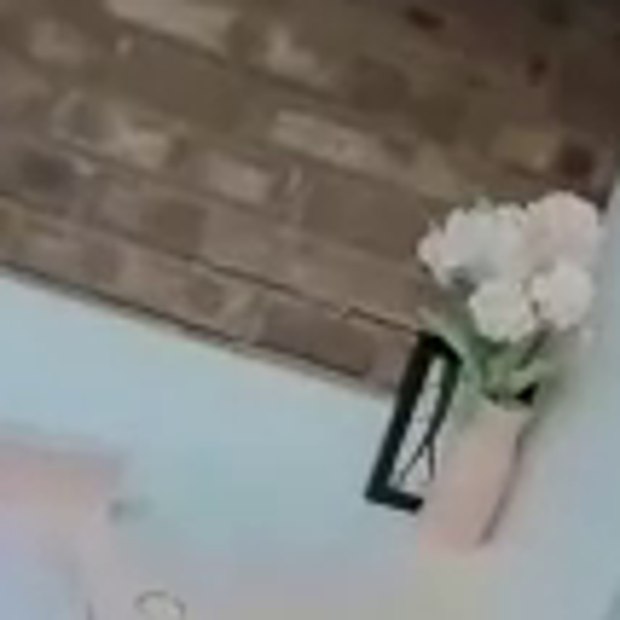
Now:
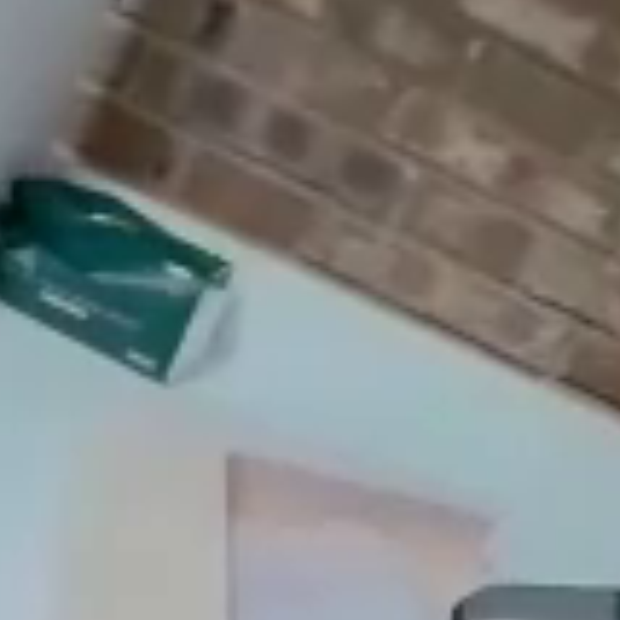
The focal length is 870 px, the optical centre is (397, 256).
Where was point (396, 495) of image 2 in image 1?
[3, 442]
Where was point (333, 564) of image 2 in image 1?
out of view
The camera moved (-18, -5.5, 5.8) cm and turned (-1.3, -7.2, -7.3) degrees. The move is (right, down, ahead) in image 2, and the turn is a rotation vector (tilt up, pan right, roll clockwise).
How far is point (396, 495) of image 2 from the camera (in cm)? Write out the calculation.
In image 1: (3, 442)
Lens distortion: too large to triangulate
Depth by eye ~ 45.1 cm
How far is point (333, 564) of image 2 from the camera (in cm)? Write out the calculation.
In image 1: out of view, so can't triangulate
Depth by eye ~ 45.3 cm
